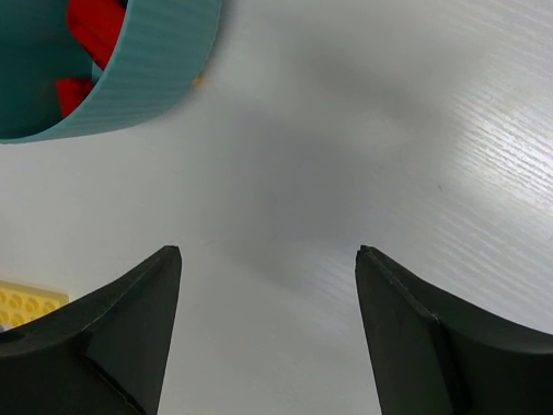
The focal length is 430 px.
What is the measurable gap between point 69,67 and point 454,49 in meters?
0.194

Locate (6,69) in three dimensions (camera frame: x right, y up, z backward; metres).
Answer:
(-0.122, 0.062, -0.189)

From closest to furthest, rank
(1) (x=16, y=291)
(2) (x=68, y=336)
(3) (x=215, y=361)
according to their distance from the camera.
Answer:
(2) (x=68, y=336) < (3) (x=215, y=361) < (1) (x=16, y=291)

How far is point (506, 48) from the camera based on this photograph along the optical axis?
197mm

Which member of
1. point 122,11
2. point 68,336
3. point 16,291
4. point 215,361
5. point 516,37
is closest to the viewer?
point 68,336

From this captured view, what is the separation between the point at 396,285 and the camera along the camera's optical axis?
0.106m

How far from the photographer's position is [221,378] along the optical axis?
28.9 cm

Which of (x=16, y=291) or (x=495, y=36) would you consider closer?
(x=495, y=36)

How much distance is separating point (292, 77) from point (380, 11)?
55mm

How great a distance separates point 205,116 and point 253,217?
66mm

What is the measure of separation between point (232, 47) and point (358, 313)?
0.546ft

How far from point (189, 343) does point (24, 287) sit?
5.60 inches

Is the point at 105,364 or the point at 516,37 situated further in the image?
the point at 516,37

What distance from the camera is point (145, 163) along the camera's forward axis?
0.272m

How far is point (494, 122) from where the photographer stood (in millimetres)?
205

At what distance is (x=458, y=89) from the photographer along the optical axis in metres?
0.207

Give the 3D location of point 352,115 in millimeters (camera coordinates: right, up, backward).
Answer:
(40, 48, -226)

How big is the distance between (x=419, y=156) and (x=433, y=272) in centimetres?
6.2

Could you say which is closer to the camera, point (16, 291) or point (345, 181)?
point (345, 181)

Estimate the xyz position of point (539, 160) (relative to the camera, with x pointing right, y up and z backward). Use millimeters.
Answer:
(125, 22, -203)

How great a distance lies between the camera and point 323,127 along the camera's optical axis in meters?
0.232

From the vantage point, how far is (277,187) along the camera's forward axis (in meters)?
0.247

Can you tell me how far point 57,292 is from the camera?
0.320 meters
